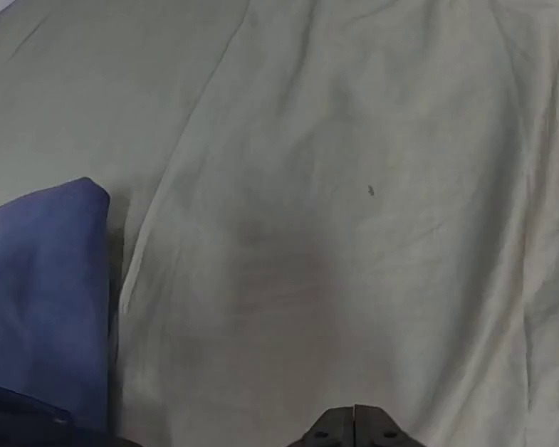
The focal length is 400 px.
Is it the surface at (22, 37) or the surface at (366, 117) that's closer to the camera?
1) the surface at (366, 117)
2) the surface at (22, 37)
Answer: 1)
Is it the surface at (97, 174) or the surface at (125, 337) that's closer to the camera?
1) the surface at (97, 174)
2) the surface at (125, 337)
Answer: 2)
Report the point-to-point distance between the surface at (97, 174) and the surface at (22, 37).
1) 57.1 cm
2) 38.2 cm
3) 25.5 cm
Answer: 1)
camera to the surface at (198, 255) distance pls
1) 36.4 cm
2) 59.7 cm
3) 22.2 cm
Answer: 3)
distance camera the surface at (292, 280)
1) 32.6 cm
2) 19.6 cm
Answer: 2)
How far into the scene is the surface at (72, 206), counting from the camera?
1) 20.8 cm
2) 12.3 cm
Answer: 1)
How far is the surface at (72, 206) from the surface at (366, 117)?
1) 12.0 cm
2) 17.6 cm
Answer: 2)
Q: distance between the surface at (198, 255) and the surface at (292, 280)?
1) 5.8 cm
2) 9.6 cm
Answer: 1)
